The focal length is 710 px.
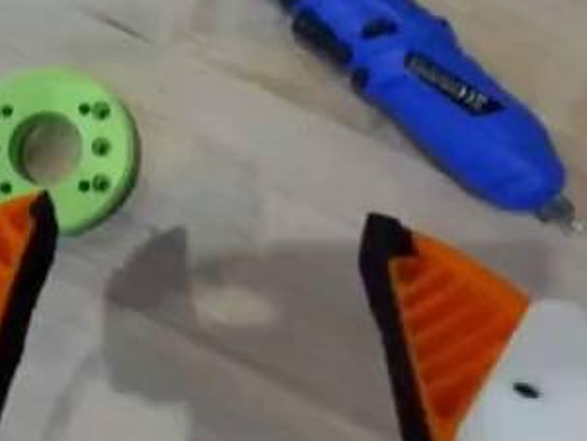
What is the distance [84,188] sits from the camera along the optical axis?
353 mm

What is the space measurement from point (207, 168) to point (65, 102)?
0.081 meters

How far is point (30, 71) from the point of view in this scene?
1.147 feet

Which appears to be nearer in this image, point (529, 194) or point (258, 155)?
point (529, 194)

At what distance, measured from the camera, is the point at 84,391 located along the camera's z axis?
360 millimetres

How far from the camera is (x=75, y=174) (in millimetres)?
347

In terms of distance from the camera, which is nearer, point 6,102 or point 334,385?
point 6,102

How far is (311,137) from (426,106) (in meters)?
0.063

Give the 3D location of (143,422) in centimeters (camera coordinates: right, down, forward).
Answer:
(-7.7, 10.3, 36.2)

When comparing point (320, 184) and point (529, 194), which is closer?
point (529, 194)

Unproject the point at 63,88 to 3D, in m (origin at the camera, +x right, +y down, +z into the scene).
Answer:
(-0.117, -0.067, 0.350)

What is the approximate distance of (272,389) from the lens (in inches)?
14.54

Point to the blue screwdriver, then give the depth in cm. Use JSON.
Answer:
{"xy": [400, 49], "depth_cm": 34.5}

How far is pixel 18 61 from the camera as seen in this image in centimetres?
36.8

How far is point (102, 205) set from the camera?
13.67 inches

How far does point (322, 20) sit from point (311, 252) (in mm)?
118

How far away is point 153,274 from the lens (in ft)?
1.204

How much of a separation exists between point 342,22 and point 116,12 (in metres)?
0.123
